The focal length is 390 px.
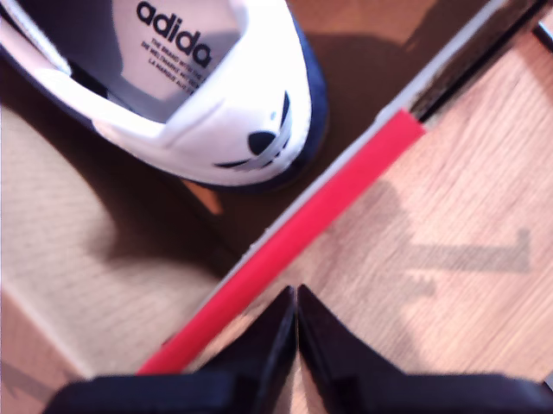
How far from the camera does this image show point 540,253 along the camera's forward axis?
6.67 inches

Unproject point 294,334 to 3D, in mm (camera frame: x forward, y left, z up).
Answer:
(113, -2, -35)

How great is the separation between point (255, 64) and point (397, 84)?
0.10 m

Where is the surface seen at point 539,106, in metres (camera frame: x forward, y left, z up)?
(0.167, -0.108, 0.046)

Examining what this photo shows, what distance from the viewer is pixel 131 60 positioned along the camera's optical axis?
153 millimetres

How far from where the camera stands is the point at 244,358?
0.279 feet

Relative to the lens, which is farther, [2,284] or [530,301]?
[530,301]

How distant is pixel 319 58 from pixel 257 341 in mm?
138

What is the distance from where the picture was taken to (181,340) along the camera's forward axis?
0.09m

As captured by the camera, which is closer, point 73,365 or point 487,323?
point 73,365

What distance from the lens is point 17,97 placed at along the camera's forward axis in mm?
133

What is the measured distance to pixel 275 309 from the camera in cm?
11.1

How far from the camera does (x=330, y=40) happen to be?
18.0 cm

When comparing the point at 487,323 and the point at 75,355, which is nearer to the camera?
the point at 75,355

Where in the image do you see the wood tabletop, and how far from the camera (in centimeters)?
(449, 250), 17.7 centimeters

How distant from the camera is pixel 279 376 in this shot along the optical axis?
9.3cm

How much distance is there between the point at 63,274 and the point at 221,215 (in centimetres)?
10.3

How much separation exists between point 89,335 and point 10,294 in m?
0.02
